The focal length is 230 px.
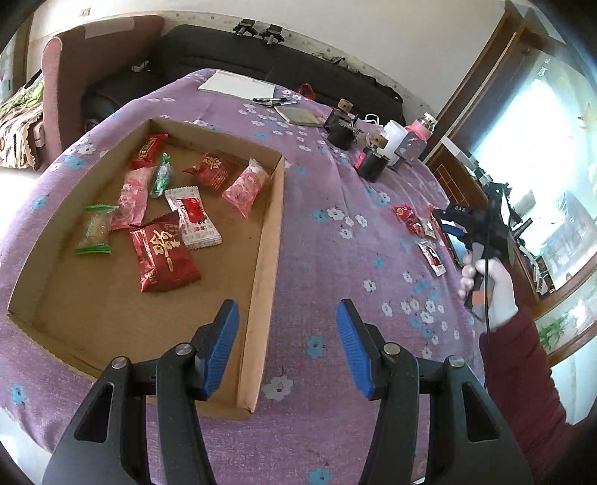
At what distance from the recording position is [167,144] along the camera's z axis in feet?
0.884

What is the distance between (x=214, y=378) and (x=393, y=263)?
307mm

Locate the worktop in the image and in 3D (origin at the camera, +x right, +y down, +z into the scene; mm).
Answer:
(336, 231), at (66, -17, 303)

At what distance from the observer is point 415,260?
34.4 centimetres

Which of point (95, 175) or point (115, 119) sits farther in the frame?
point (115, 119)

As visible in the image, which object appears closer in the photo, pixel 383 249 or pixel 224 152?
pixel 224 152

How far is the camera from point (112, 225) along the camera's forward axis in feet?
0.561

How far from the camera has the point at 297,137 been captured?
1.416 ft

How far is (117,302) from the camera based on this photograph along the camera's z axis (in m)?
0.144

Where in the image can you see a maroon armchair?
[93,56]

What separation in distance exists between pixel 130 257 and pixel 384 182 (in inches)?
18.81

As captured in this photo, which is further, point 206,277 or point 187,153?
point 187,153

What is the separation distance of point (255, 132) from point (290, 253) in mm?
252

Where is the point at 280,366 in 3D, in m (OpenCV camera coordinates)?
(-0.005, 0.103, 0.174)

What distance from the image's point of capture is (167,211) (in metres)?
0.211

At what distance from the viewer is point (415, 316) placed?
271 millimetres

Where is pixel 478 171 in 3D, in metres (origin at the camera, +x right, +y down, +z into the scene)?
(1.201, -0.457, 1.012)

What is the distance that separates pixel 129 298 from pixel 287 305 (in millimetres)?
143

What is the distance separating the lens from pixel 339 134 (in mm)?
460

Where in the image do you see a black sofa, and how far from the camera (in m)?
(261, 52), 1.082 m
